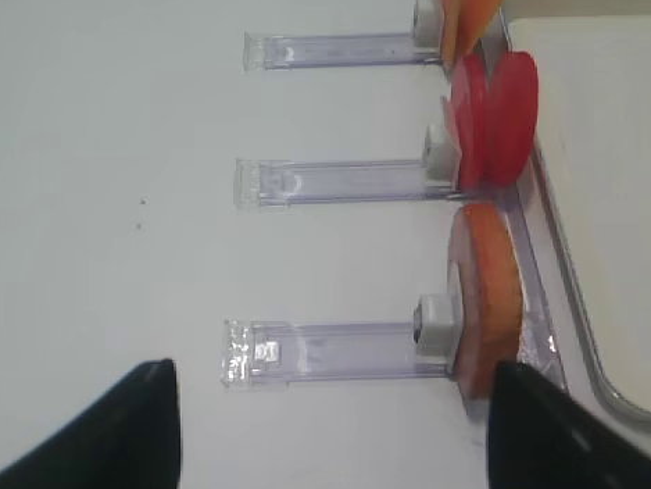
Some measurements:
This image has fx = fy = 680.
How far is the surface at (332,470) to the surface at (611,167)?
0.279 m
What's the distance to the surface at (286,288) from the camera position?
0.412 m
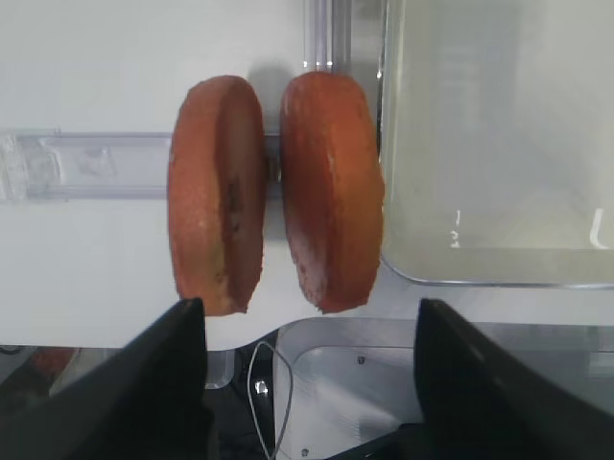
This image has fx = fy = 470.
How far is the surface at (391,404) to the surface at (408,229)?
0.377 m
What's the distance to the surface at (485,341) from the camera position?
0.094 m
